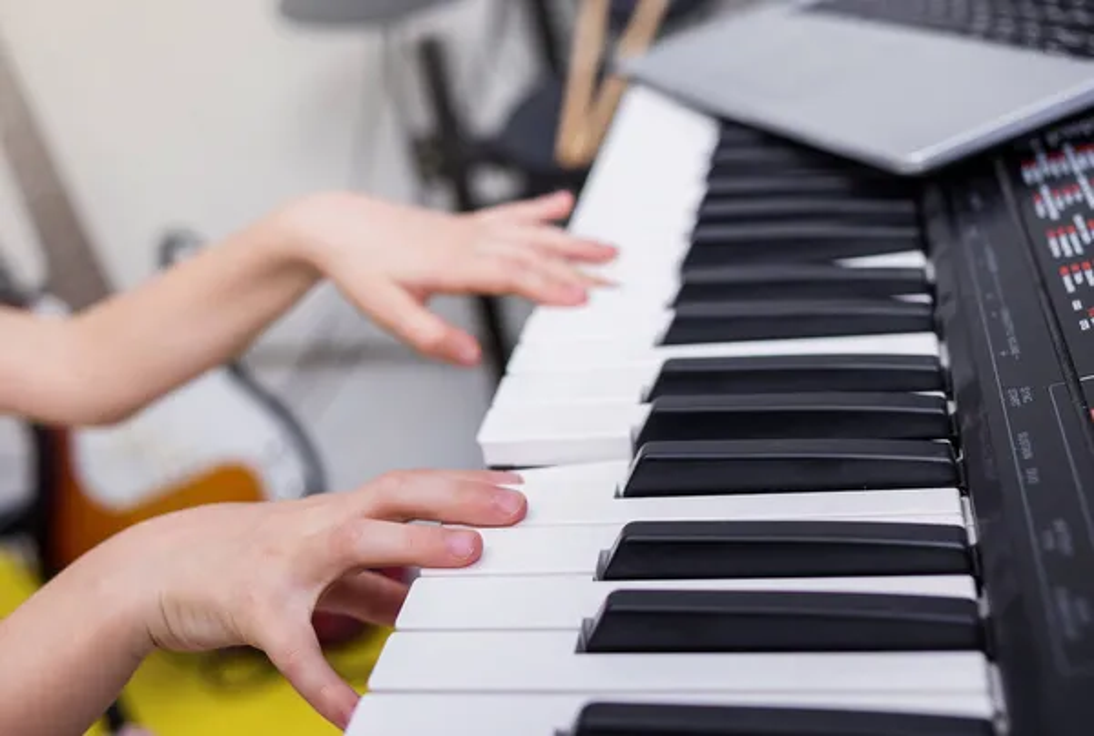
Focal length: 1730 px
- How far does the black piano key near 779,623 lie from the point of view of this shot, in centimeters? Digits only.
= 37.8
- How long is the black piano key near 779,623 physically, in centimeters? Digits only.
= 8.7
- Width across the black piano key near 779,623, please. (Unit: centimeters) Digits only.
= 1.3
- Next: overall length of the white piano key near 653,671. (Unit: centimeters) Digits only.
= 13.3
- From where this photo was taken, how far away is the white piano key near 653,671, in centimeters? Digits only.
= 37.7
